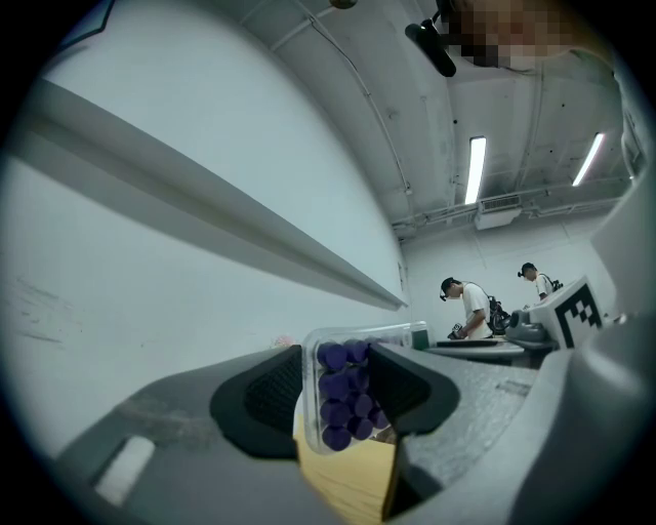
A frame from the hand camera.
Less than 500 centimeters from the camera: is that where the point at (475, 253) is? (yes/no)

yes

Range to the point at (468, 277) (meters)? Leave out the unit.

2.644

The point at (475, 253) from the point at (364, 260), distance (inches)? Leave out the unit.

130.4

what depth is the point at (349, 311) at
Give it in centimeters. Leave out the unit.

114.1

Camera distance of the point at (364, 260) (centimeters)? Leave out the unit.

115.6

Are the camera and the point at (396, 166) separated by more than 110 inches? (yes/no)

no

